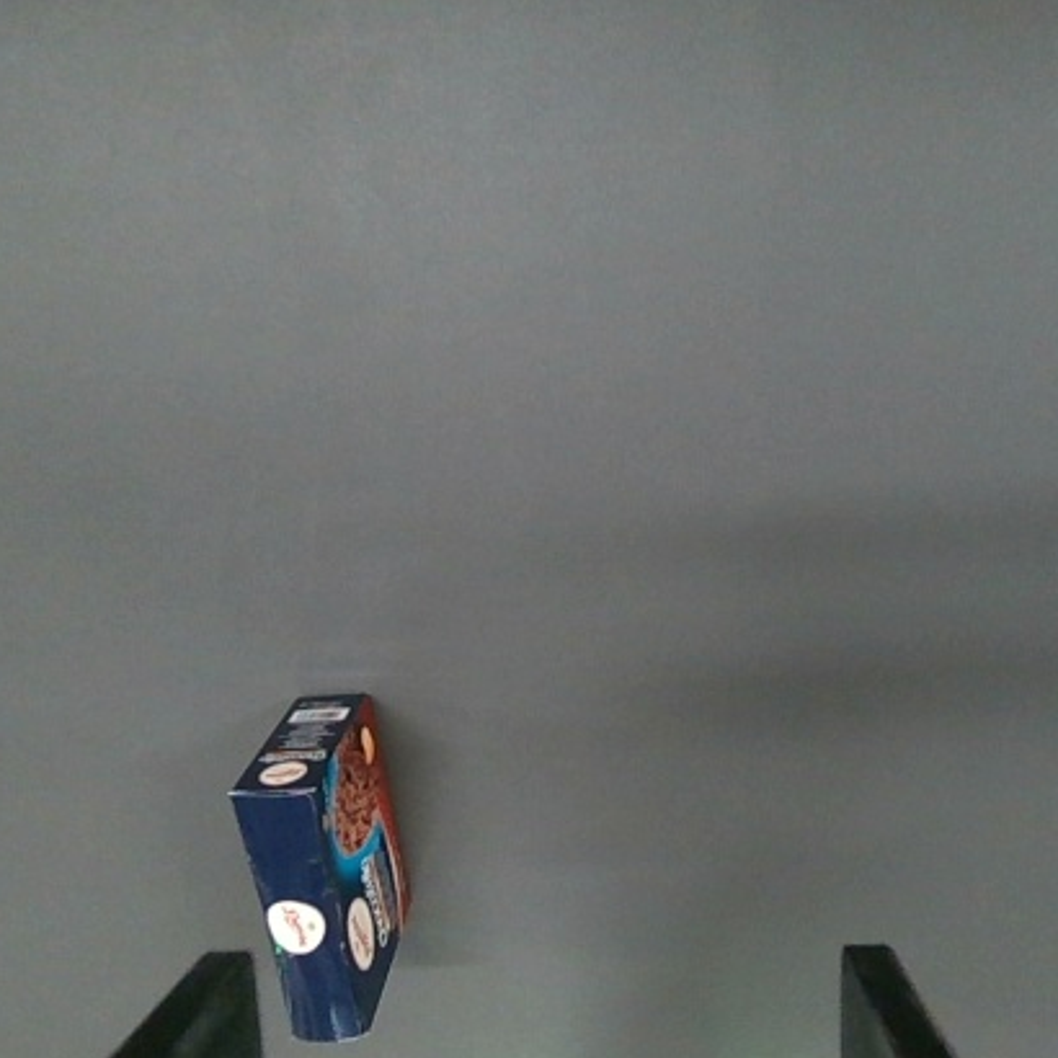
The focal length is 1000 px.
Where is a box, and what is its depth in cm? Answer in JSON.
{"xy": [310, 801], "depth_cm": 50.3}
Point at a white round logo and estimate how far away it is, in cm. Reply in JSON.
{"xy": [292, 922], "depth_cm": 51.8}
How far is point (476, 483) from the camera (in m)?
0.552
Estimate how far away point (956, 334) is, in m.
0.530
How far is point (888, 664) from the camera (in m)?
0.595
